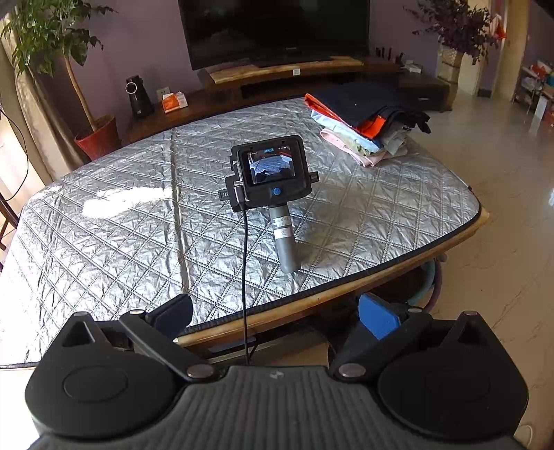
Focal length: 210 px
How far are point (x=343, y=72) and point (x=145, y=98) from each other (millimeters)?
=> Roughly 1121 millimeters
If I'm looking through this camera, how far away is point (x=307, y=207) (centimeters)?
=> Roughly 45.1 centimeters
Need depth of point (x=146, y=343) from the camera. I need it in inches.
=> Roughly 2.6 inches
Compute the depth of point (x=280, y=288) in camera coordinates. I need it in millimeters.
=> Roughly 355 millimeters
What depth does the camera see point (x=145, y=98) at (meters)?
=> Roughly 1.080 meters
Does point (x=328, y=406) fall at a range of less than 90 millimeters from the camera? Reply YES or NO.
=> YES
